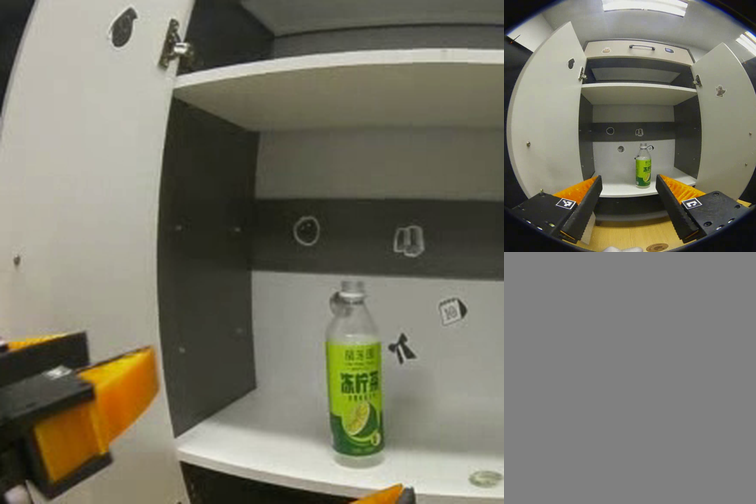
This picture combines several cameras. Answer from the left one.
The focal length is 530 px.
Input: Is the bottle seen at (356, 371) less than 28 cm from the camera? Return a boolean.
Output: False
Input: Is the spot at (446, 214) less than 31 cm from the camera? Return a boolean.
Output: False
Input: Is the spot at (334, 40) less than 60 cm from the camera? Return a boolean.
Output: False
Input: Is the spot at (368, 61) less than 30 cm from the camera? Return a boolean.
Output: False
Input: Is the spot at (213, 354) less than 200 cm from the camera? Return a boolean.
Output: True
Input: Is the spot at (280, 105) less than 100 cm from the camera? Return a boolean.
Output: True
